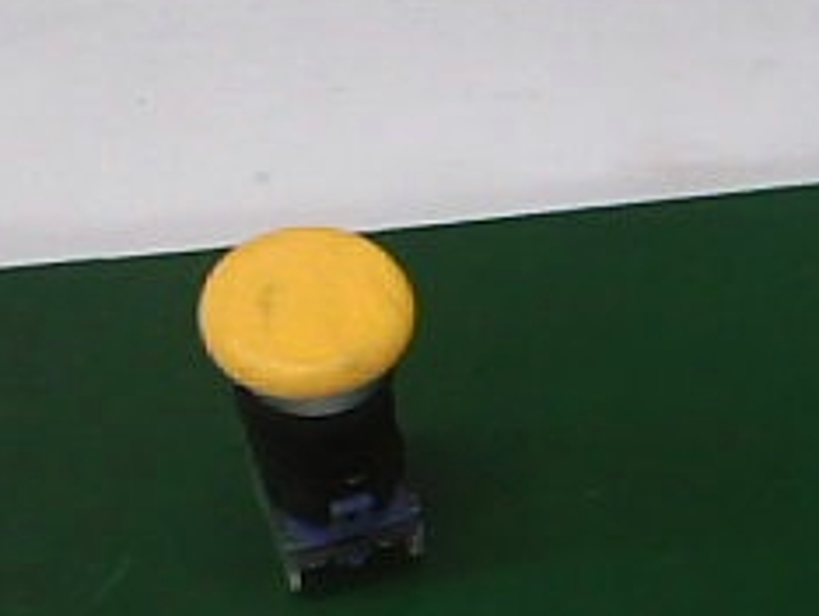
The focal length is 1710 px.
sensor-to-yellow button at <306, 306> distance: 30.0 centimetres
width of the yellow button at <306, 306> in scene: 3.7 centimetres
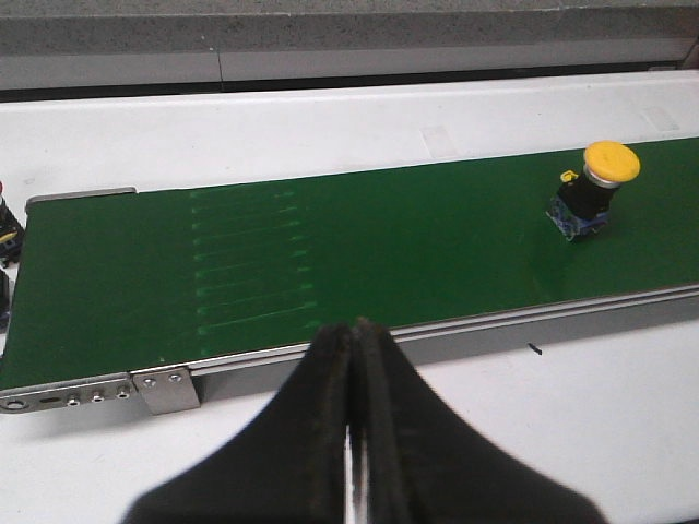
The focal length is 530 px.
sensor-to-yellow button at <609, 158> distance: 38.2 centimetres
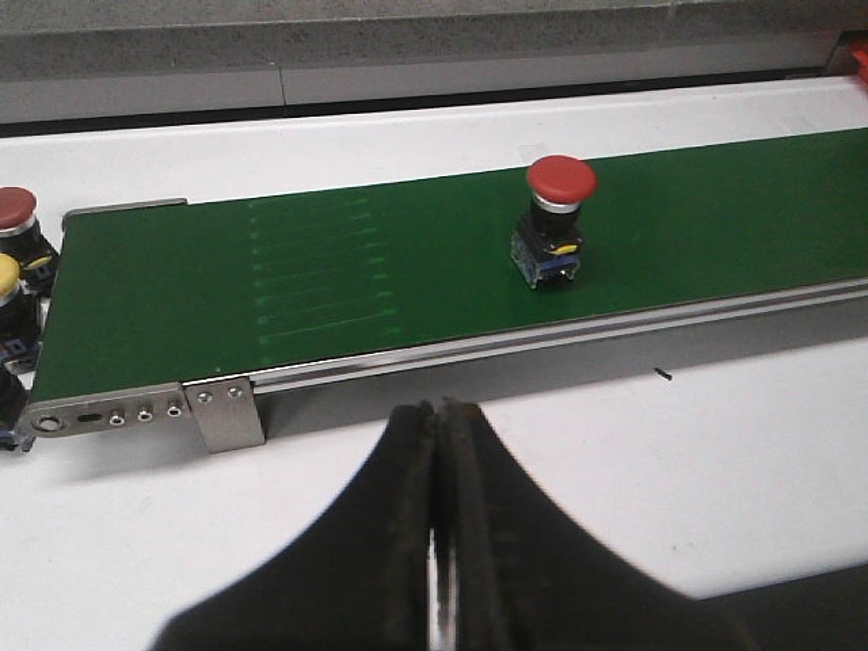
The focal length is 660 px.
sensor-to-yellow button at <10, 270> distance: 39.6 centimetres
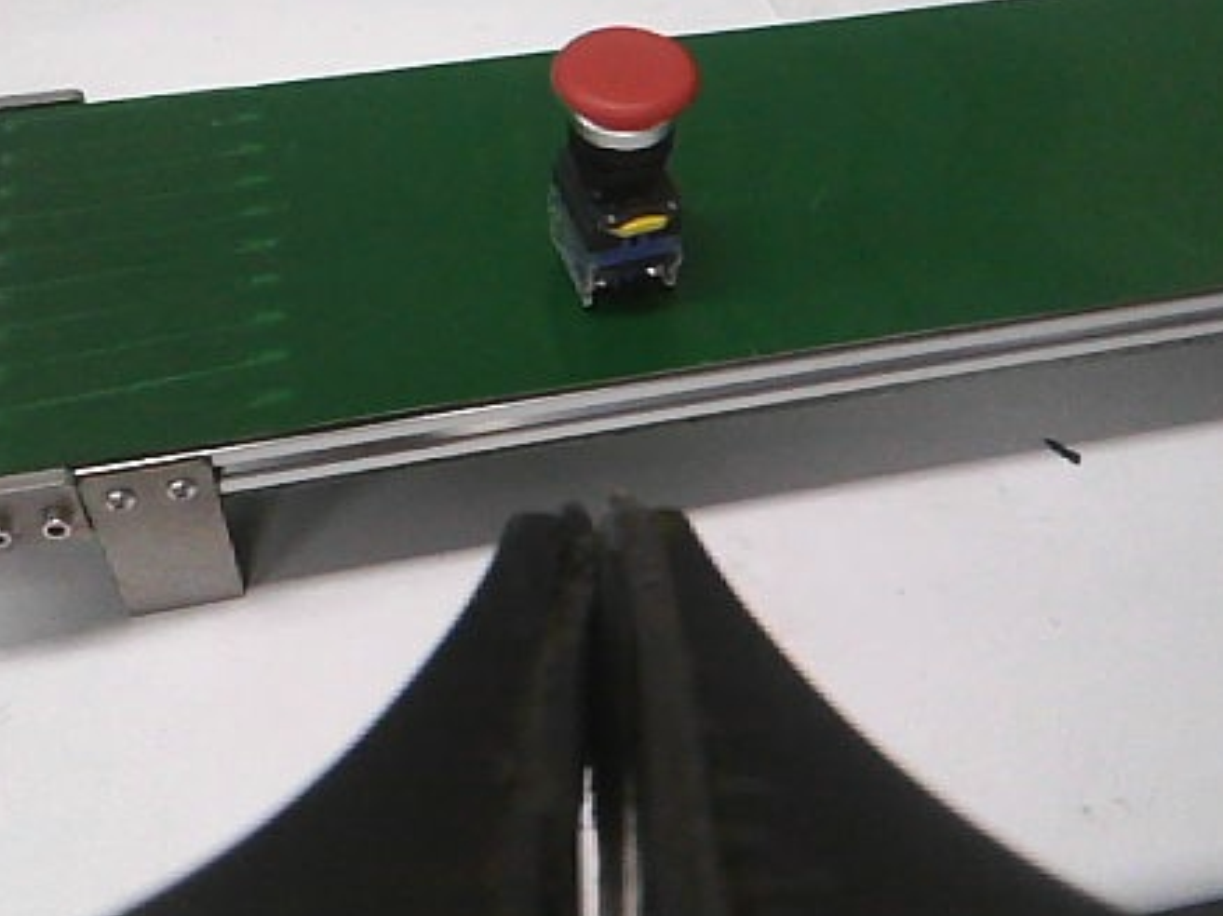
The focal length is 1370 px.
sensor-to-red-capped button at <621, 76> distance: 35.6 centimetres
